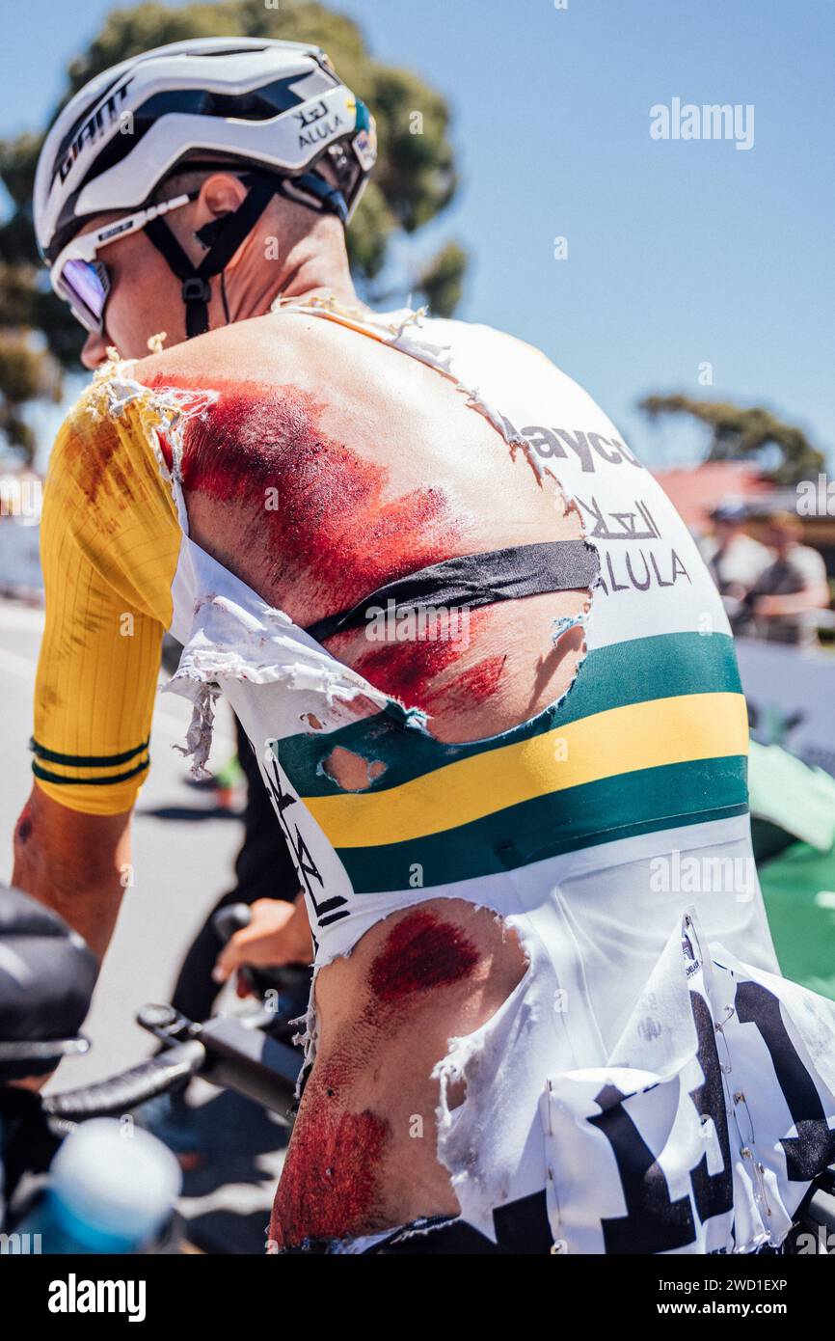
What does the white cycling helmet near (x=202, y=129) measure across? Close to 20.6 cm.
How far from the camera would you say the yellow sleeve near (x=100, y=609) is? Looks like 97.7 cm.
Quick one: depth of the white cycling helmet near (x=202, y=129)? Close to 112.4 cm.
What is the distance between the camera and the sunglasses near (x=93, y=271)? Looks like 118.5 cm.
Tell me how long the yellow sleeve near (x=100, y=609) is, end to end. Around 25.5 cm, longest side.
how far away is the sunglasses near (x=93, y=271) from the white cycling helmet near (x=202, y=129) My estimate is 13.8 cm.
